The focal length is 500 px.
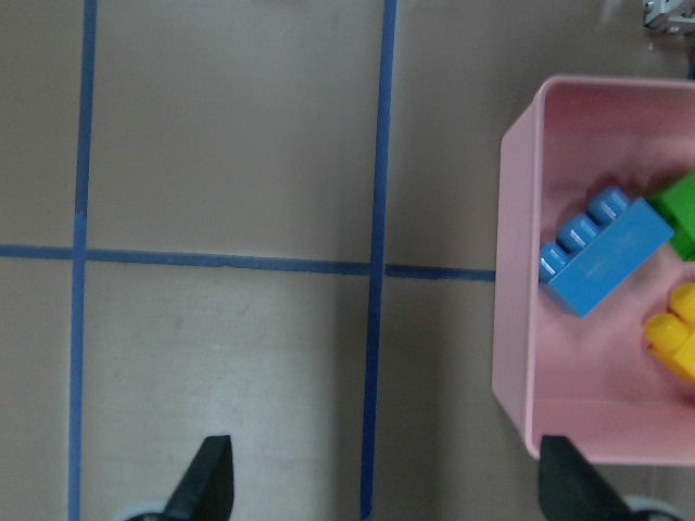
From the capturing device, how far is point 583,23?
40.8 centimetres

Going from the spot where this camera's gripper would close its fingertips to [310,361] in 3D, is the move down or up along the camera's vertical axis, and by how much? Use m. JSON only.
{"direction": "down", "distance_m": 0.024}

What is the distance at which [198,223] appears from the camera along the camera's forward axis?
1.347ft

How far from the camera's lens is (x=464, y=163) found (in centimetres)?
41.0

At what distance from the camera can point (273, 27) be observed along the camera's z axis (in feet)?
1.335

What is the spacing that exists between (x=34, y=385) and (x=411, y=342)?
12.28 inches

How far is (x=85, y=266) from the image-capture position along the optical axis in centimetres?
41.1

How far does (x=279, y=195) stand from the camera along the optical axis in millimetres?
410

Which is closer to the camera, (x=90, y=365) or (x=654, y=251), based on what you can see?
(x=654, y=251)

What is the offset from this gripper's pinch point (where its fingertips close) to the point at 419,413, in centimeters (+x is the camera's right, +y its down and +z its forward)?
(4.5, 6.7, 25.6)

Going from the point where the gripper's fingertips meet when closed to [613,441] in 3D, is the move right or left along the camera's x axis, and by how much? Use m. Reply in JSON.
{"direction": "right", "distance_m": 0.163}

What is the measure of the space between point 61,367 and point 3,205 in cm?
14.0

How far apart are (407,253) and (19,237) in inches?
12.50

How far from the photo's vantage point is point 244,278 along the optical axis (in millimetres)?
412

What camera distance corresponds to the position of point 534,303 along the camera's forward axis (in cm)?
32.0

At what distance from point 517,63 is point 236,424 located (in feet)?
1.228

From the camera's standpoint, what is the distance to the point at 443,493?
1.371 feet

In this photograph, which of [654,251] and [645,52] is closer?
[654,251]

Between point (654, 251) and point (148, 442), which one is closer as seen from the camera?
point (654, 251)

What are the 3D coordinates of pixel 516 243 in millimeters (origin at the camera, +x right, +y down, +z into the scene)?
(117, -13, 357)

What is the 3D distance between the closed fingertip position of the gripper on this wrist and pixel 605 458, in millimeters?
220

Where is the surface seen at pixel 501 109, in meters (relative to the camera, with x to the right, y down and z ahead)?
(0.122, -0.125, 0.409)

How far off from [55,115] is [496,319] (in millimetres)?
392

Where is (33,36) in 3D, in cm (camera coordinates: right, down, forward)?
(-25.7, -18.4, 40.6)

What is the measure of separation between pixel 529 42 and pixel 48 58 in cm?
39.0
